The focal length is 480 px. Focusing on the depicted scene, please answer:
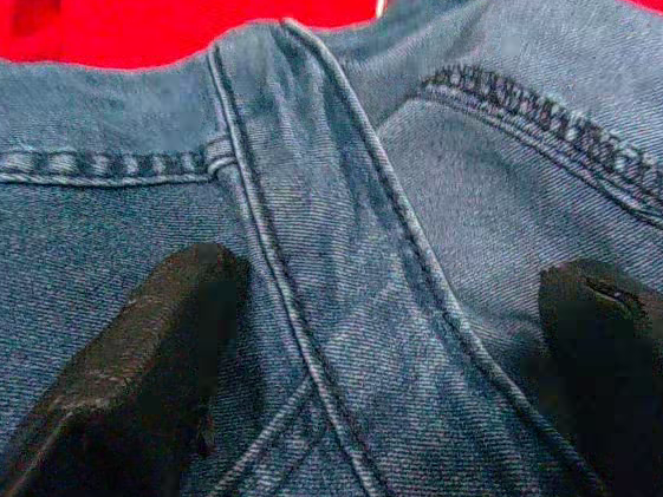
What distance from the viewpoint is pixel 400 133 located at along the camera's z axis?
119 mm

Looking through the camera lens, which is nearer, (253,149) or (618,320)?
(618,320)

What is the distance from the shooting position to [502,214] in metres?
0.11

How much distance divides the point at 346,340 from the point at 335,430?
0.02 m

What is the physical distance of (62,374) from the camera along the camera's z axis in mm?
62

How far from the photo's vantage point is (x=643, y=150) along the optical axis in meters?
0.10

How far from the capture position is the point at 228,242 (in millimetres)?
108

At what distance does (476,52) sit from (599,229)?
0.05 metres

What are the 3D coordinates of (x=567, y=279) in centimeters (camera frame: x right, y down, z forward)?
(4.3, 0.6, 8.5)

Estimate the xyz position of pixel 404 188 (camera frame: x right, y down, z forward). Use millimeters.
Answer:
(17, -14, 113)

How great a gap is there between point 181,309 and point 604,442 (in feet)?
0.23

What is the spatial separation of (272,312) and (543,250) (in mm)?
60

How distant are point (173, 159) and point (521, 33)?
91mm

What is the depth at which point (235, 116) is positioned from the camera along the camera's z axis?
0.370 feet

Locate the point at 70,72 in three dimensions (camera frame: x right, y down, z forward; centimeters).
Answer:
(-6.3, -4.3, 11.9)

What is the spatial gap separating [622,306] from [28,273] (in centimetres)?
10.7

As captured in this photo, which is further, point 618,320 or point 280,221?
point 280,221

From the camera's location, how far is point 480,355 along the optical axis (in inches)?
3.51

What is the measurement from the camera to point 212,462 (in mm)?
85

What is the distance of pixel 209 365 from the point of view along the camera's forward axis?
8.4cm

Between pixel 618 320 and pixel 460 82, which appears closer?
pixel 618 320
